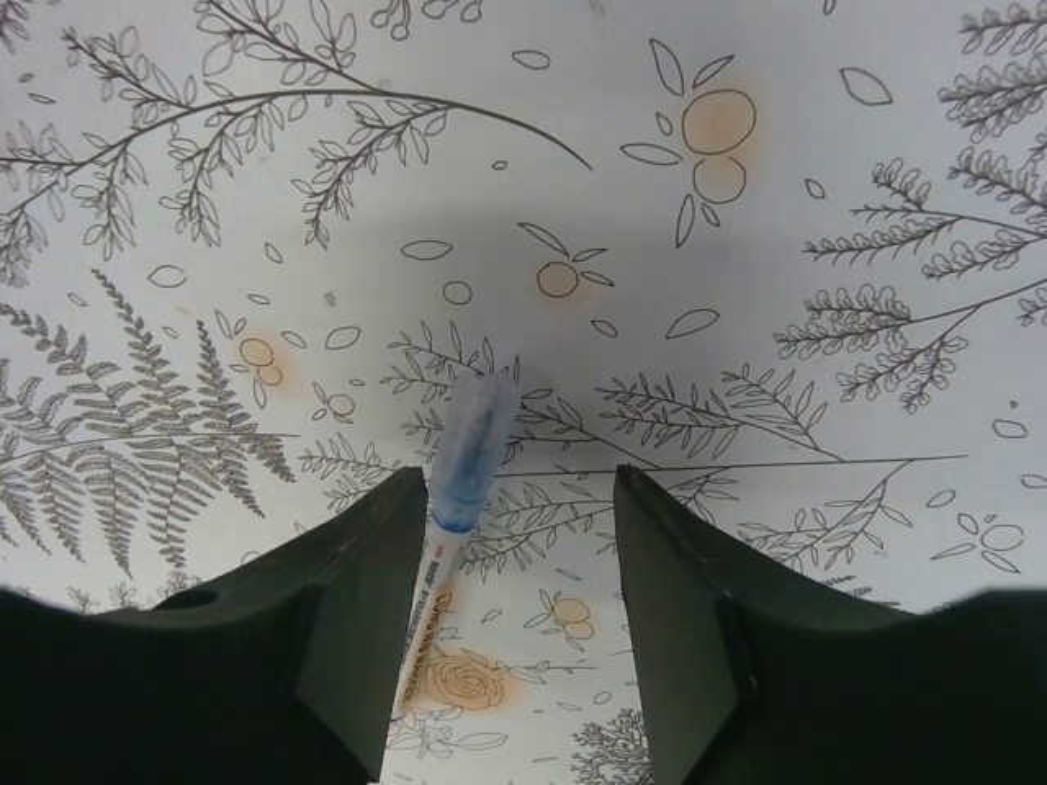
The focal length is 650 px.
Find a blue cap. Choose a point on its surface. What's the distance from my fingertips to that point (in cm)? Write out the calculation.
Where the fingertips would meet: pixel (518, 482), depth: about 14.9 cm
Blue cap: pixel (485, 401), depth: about 14.9 cm
Forward = object depth - fingertip depth = 14.9 - 14.9 = 0.0 cm
Right of the fingertips: about -0.8 cm
Down from the fingertips: about -1.9 cm
Total distance = sqrt(forward^2 + right^2 + down^2) = sqrt(0.0^2 + (-0.8)^2 + (-1.9)^2) = 2.1 cm
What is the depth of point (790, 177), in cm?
11.7
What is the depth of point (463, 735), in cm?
22.1
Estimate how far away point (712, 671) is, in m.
0.069
